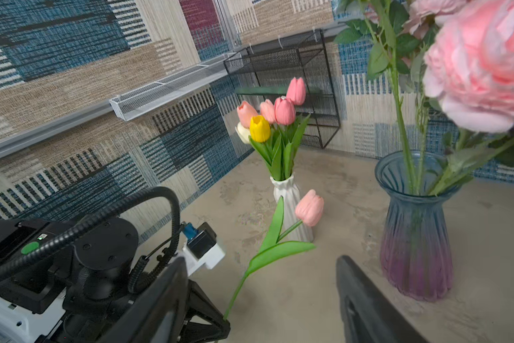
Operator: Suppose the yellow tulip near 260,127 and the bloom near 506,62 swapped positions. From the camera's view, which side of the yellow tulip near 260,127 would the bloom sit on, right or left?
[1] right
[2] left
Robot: 2
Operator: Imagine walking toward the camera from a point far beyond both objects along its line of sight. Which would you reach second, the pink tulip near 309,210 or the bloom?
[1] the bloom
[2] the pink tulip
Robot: 1
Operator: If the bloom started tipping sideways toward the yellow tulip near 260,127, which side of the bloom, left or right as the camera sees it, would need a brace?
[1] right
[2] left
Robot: 2
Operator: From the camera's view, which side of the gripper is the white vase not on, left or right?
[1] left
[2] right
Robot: 1
